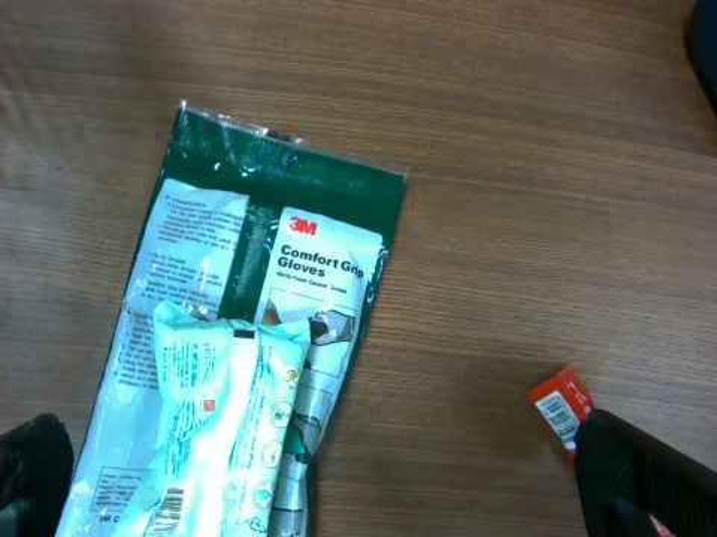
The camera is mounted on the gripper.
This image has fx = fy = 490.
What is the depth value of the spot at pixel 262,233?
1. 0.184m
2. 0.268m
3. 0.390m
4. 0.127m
2.
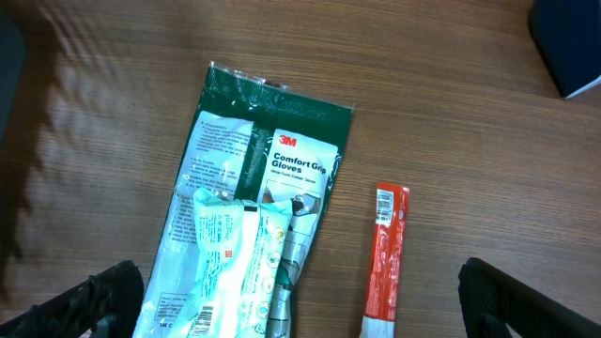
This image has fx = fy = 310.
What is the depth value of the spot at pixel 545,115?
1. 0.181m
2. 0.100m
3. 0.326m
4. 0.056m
3.
